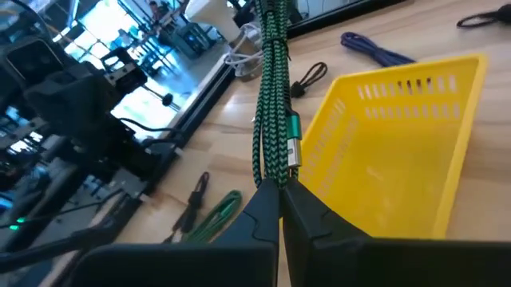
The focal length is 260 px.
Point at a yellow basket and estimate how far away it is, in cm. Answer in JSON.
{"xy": [386, 140], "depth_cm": 23.4}
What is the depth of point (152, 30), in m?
3.598
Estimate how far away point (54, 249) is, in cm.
40.9
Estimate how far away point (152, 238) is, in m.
0.386
